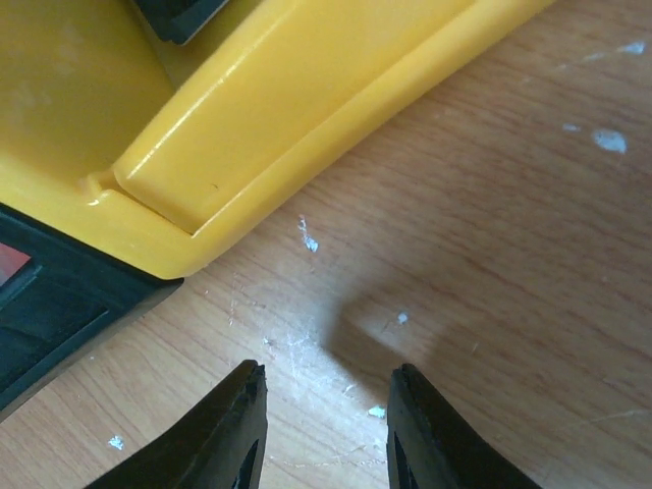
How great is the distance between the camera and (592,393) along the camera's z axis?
8.7cm

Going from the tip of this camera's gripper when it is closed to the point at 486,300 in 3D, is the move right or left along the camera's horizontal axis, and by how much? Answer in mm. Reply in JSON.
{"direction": "right", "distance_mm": 37}

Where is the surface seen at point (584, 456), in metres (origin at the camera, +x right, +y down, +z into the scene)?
(0.058, 0.048, 0.088)

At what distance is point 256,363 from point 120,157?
51mm

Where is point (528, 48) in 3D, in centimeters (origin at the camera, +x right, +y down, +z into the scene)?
(4.4, -4.3, 8.6)

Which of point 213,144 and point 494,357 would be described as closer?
point 213,144

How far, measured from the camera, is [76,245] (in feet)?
0.26

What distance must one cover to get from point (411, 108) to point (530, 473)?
0.09m

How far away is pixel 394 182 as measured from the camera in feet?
0.33

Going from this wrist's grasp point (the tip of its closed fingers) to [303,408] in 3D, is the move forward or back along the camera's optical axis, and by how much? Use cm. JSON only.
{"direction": "forward", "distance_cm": 2.1}

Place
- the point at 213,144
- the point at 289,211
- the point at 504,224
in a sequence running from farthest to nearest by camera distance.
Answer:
the point at 289,211 > the point at 504,224 > the point at 213,144

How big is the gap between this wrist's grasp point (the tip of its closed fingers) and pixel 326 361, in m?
0.02

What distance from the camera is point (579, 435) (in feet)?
0.29

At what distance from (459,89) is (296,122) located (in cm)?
4.6

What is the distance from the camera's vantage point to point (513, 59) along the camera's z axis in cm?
8.8

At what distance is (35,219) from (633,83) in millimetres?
119

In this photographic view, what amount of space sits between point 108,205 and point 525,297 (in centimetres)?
8.9

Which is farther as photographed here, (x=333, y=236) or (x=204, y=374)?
(x=204, y=374)

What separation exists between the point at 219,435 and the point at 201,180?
0.04m

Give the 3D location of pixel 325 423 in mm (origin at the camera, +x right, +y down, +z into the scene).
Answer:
(0, 52, 114)

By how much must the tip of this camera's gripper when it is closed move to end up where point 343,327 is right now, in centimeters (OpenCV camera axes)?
(0.3, -0.9, 1.4)

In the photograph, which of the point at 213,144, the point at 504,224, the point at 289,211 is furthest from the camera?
the point at 289,211

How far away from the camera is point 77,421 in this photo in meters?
0.16

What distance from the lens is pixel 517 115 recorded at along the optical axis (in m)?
0.09

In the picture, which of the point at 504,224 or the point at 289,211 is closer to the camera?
the point at 504,224

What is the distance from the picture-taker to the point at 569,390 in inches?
3.49

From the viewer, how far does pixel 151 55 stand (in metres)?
0.11
